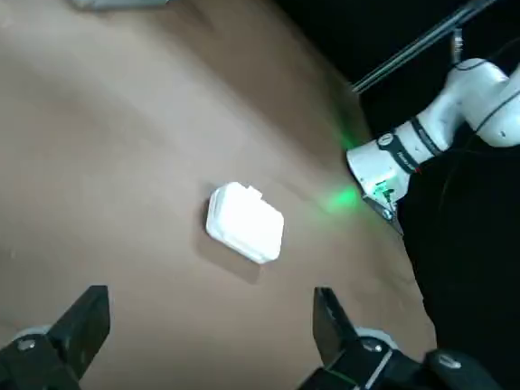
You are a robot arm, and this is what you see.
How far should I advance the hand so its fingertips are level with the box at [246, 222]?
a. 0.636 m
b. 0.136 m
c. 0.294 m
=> c
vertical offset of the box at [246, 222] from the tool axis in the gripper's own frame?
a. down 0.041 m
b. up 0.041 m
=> a
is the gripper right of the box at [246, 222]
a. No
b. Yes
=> a
